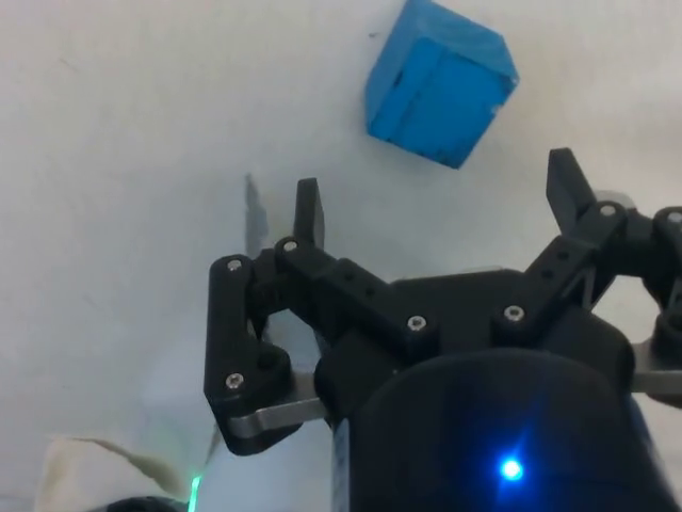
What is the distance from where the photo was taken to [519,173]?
1.177 feet

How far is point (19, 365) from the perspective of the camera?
480mm

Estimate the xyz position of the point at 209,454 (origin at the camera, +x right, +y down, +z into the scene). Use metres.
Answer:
(-0.111, 0.155, 0.541)

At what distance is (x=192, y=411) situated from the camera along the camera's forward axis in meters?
0.507

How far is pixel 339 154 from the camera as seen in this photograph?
0.355 m

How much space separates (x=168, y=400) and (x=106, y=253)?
0.478 feet

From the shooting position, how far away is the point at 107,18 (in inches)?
12.27

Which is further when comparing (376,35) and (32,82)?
(32,82)

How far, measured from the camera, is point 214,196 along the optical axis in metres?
0.376

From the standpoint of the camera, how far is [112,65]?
0.327m

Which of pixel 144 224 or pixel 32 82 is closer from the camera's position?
pixel 32 82

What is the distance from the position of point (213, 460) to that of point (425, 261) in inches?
10.62

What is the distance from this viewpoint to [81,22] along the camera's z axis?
0.313m

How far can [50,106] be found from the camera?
0.342 m

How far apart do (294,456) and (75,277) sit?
23.4 centimetres

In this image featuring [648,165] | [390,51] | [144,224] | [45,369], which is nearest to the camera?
[390,51]

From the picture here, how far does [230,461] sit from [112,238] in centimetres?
23.8

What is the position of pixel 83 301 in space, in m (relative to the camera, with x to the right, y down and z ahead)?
(-0.173, 0.022, 0.435)

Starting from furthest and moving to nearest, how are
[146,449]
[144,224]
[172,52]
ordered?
[146,449], [144,224], [172,52]

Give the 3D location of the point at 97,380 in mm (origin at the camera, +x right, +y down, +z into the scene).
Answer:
(-184, 84, 489)

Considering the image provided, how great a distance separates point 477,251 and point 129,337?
0.247 m

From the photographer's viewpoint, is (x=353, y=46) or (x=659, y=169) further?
(x=659, y=169)

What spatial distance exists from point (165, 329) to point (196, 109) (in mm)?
173
